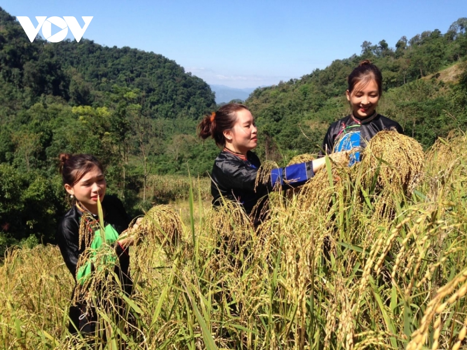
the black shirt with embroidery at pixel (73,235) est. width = 0.39 meters
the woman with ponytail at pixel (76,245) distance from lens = 2.34 meters
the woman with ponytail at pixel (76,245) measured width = 0.35 meters
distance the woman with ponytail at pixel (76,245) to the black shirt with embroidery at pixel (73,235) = 0.05 meters
